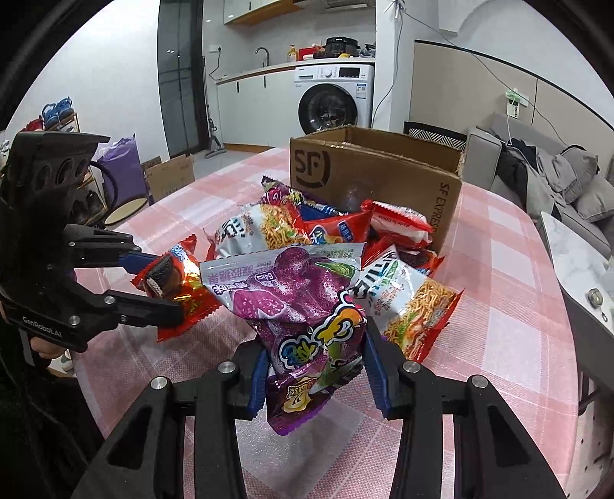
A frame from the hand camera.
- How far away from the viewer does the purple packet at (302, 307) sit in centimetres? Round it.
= 10
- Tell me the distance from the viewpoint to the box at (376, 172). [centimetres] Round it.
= 23
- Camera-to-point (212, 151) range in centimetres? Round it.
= 268
